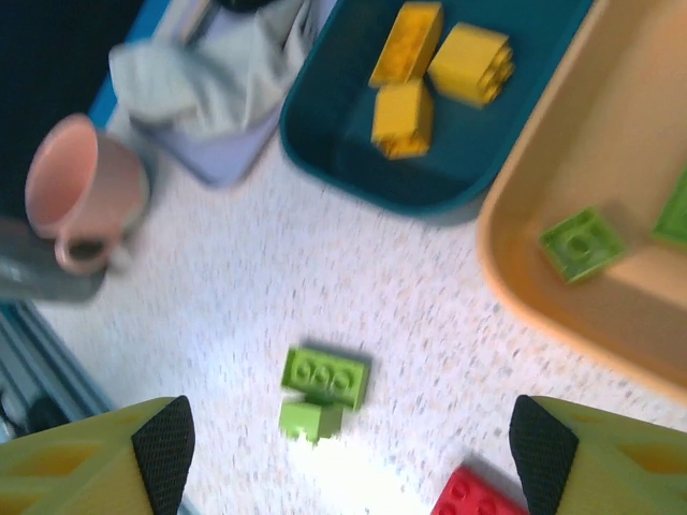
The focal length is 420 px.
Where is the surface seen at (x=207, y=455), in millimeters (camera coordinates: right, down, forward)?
(-114, 160, 345)

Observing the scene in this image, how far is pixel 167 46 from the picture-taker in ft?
1.389

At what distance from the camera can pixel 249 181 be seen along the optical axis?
0.391 meters

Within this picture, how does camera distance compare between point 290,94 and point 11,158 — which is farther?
point 11,158

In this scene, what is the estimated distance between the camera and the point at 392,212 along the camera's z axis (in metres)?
0.243

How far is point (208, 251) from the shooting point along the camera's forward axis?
0.396 meters

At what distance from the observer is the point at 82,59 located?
548mm

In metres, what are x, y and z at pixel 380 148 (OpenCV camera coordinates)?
(0.028, -0.089, 0.329)

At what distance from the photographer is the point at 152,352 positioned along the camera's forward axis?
401mm

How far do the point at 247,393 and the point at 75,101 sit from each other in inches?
19.11

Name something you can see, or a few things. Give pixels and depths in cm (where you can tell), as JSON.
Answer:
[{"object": "pink cup", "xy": [81, 188]}, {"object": "red brick", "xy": [478, 496], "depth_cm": 23.2}]

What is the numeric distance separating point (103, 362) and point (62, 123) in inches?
13.52

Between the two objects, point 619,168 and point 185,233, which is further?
point 185,233

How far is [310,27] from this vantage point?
1.245 feet

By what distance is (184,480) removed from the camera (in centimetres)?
9.0

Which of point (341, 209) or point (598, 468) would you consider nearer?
point (598, 468)

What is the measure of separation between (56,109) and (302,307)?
0.473 metres

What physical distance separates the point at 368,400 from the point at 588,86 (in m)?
0.240
